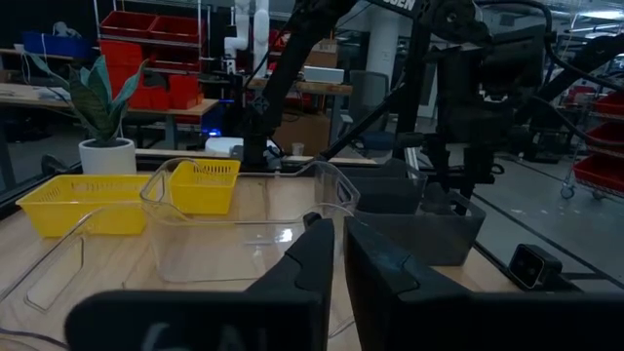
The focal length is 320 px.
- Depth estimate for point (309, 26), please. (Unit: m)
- Looks like 0.581 metres.
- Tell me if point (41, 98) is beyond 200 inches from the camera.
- No.
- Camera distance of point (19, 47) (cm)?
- It's 343.0 centimetres away.
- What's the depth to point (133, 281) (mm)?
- Approximately 383 millimetres.
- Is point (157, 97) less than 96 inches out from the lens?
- Yes.
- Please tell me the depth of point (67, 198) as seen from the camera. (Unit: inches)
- 20.4 inches.
